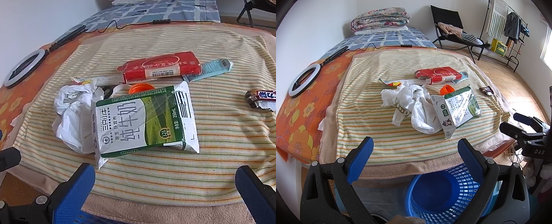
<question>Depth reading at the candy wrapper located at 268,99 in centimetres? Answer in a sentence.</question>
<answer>In this image, the depth of the candy wrapper located at 268,99 is roughly 21.2 centimeters.</answer>
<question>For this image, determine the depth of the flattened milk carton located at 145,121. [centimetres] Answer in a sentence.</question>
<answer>The flattened milk carton located at 145,121 lies at roughly 20.8 centimeters from the camera.</answer>
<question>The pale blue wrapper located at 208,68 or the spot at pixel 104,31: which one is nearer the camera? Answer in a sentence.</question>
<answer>Out of the pale blue wrapper located at 208,68 and the spot at pixel 104,31, closest to the camera is the pale blue wrapper located at 208,68.</answer>
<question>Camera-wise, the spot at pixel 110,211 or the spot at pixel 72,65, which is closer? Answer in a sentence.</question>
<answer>In this photo, of the spot at pixel 110,211 and the spot at pixel 72,65, the one closer to the camera is the spot at pixel 110,211.</answer>
